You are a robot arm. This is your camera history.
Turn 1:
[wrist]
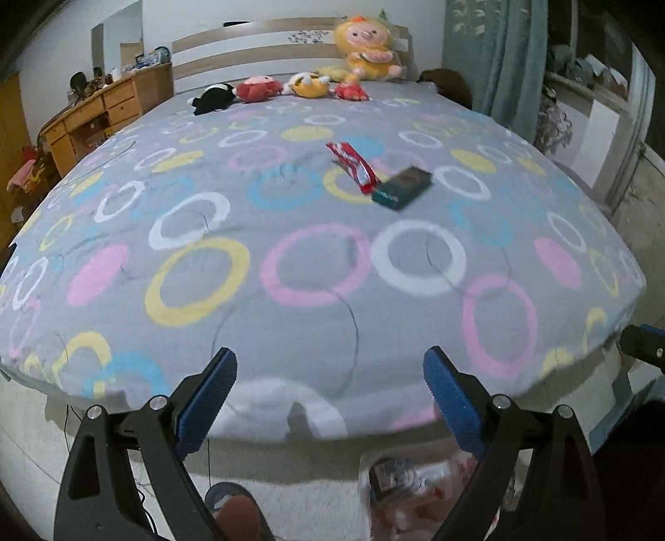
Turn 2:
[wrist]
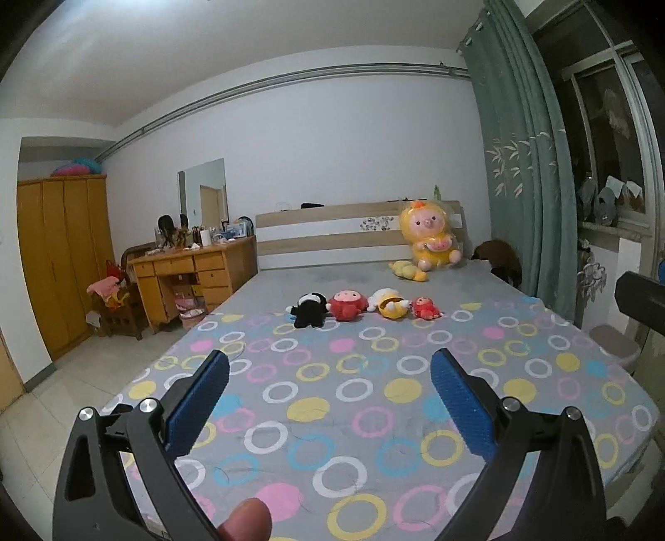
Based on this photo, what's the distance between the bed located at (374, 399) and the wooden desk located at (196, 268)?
171.4 cm.

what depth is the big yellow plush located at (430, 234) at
169.8 cm.

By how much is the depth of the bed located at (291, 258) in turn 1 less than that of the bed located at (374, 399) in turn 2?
40.0 cm.

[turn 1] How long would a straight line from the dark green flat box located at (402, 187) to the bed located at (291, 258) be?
17.1 cm.

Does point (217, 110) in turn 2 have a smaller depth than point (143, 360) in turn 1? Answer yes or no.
No.

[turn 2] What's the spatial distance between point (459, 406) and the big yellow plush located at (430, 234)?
177.8 cm.

